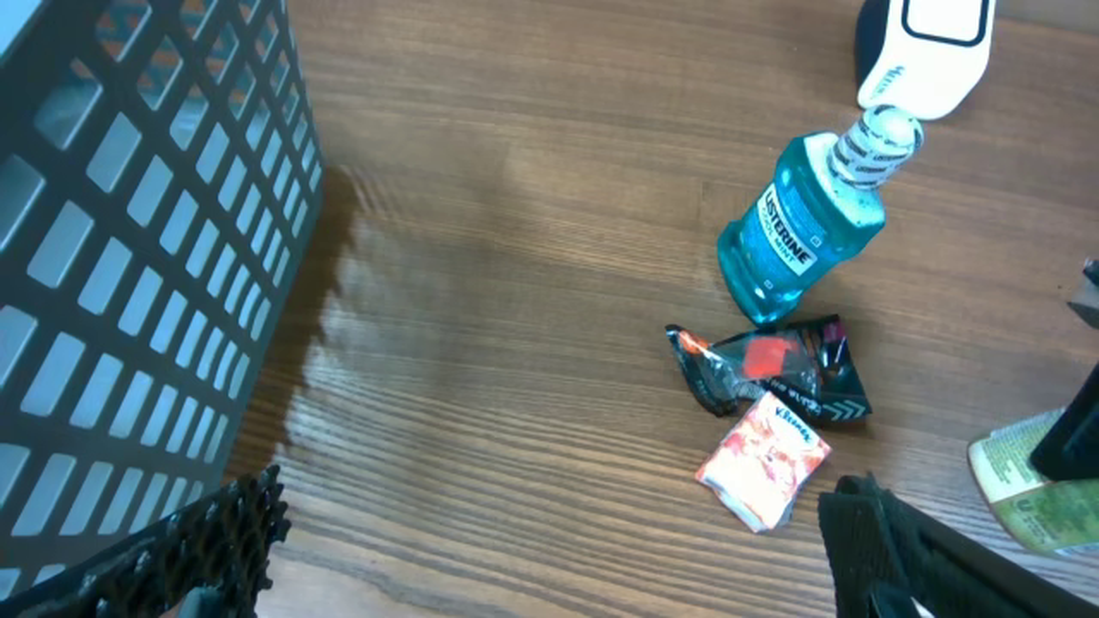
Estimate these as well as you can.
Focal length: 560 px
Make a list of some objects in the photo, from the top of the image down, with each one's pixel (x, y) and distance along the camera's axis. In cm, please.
1. gray plastic basket: [162, 165], 21.2 cm
2. blue mouthwash bottle: [821, 206], 31.0 cm
3. black snack wrapper: [833, 392], 38.2 cm
4. white pink packet: [761, 466], 34.4 cm

